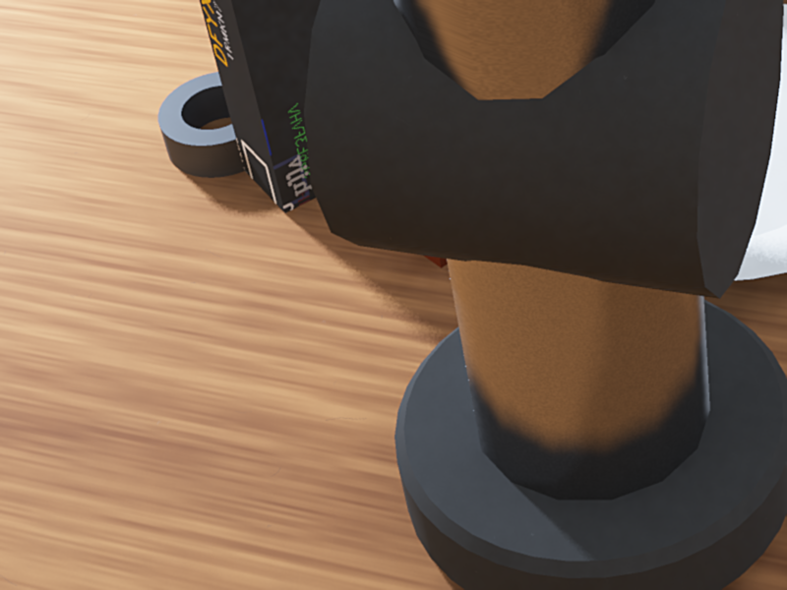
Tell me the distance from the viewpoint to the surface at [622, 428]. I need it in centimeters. 63.9
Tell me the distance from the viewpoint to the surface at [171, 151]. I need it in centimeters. 87.7
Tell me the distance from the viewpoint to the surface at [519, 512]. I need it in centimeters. 66.3
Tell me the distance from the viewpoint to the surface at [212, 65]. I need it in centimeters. 93.6
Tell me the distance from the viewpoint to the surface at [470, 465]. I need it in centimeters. 68.1
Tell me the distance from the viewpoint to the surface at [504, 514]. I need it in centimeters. 66.3
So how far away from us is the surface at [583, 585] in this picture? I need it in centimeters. 64.7
